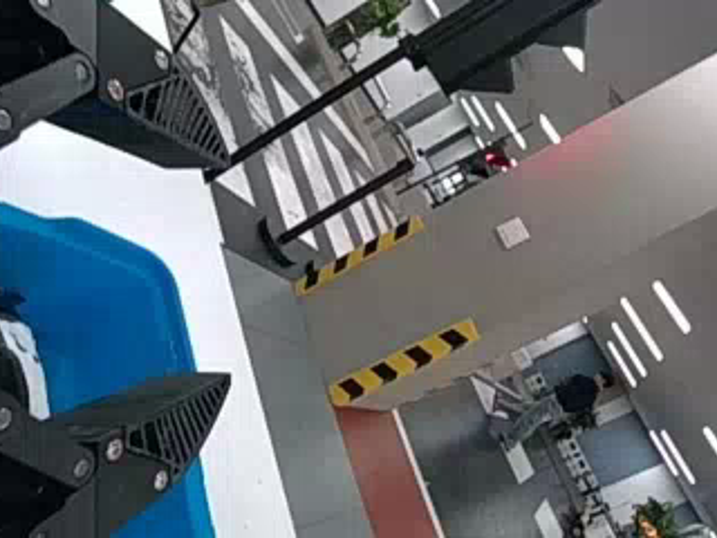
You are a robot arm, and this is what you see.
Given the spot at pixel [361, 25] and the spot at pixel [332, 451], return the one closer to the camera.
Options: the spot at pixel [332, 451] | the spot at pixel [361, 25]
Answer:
the spot at pixel [332, 451]
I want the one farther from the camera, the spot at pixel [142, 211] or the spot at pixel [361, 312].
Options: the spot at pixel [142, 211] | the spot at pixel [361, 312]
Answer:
the spot at pixel [361, 312]
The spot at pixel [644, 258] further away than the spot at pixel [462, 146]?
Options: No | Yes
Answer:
No
